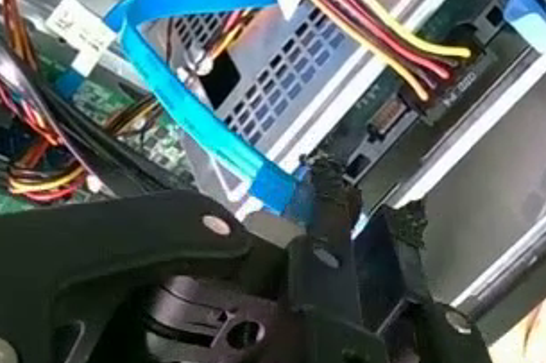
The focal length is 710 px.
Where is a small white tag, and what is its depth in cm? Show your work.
Position in the image: (74, 24)
Opposite edges: (56, 7), (99, 55)
Apparent size = √((99 − 56)² + (55 − 7)²) = 64 px
True size ≈ 2.2 cm
Distance from the camera = focal length × true size / apparent size = 710 × 2.2 / 64 = 24.4 cm
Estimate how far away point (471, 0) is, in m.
0.187
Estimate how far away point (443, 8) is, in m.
0.192
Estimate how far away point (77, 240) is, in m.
0.090
